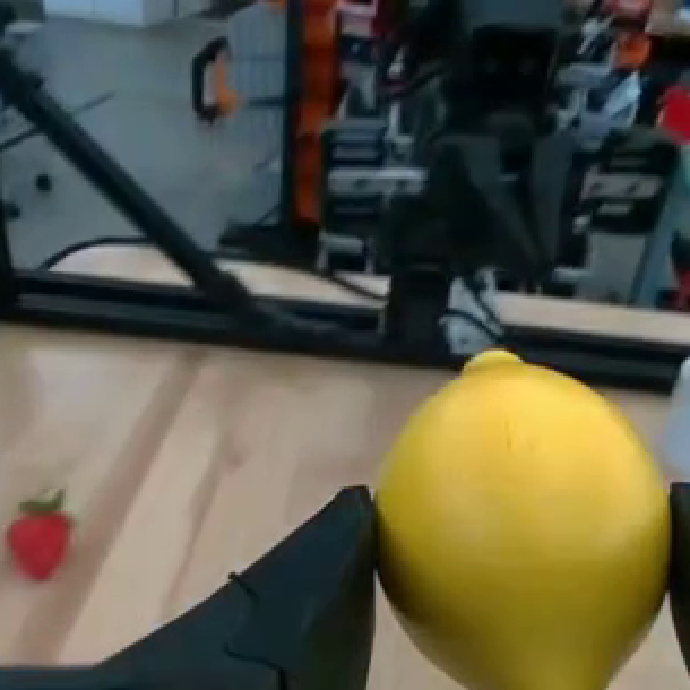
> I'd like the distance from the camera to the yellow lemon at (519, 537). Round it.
It's about 4 in away.
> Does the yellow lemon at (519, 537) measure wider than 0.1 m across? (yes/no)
no
